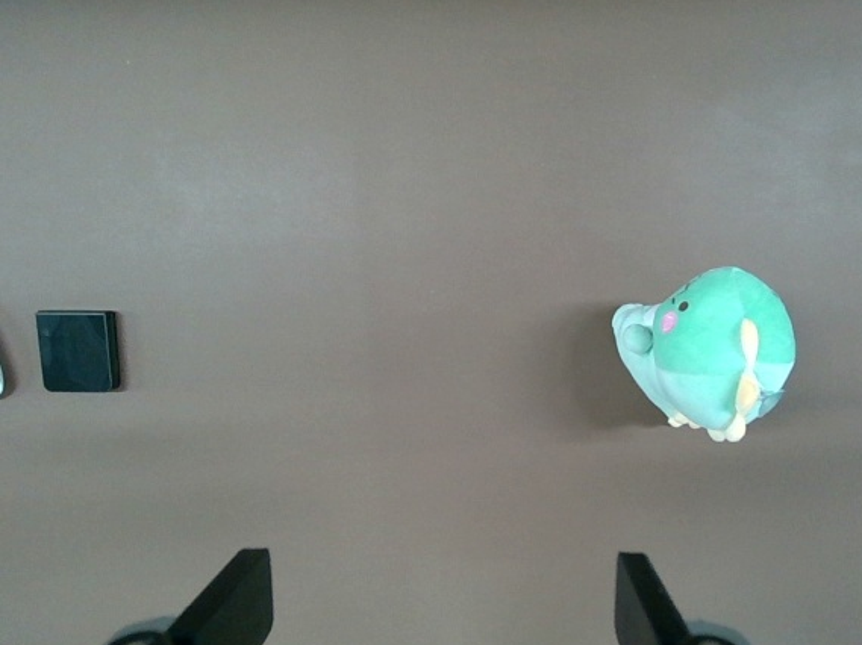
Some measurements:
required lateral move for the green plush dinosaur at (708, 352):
Right
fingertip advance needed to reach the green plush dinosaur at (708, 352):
269 millimetres
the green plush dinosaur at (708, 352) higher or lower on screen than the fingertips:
Higher
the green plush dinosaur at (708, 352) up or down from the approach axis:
Up
